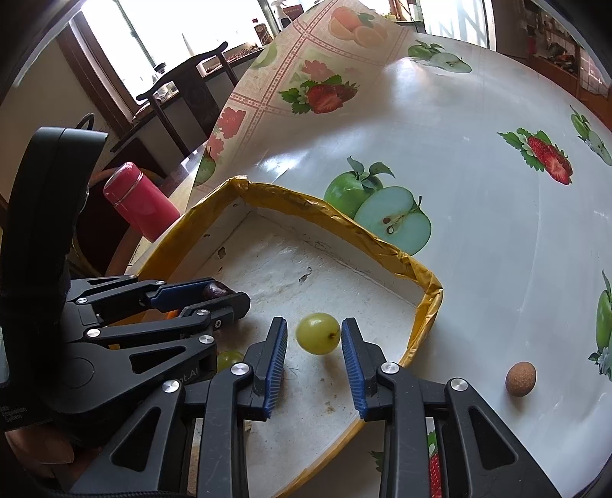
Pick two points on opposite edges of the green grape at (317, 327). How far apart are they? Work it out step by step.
Physical span ≈ 2.3 cm
Edge pixels: (317, 312), (317, 355)
Span in pixels = 355 − 312 = 43 px
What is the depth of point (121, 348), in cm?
7.3
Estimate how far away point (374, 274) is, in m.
0.15
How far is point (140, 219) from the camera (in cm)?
27.4
